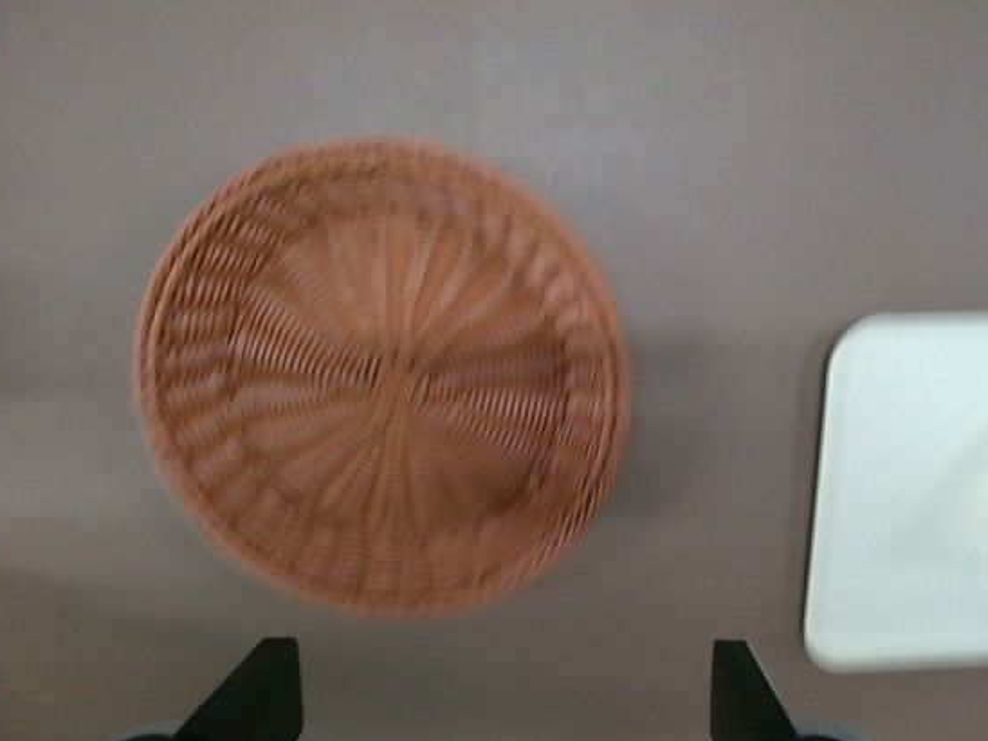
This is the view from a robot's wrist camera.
Estimate the round reddish-brown wicker basket's real width, not how big it looks in the image. Report lengths in cm. Digits only.
28.9
Camera distance of the round reddish-brown wicker basket in cm? Digits only.
45.2
